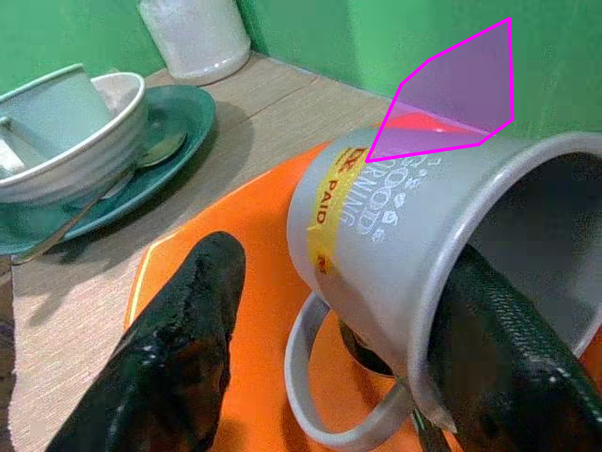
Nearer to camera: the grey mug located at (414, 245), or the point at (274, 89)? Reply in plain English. The grey mug located at (414, 245) is closest.
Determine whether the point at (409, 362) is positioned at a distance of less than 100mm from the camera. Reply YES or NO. YES
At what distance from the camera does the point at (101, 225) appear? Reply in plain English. The depth is 277mm.
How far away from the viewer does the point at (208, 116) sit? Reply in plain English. Maybe 354mm.
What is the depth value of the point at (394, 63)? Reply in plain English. It's roughly 283mm from the lens.
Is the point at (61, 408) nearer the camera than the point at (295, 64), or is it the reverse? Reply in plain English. The nearer one is the point at (61, 408).
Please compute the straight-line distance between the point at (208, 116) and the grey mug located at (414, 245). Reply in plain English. The distance is about 312mm.
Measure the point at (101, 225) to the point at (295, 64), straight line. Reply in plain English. Approximately 265mm.
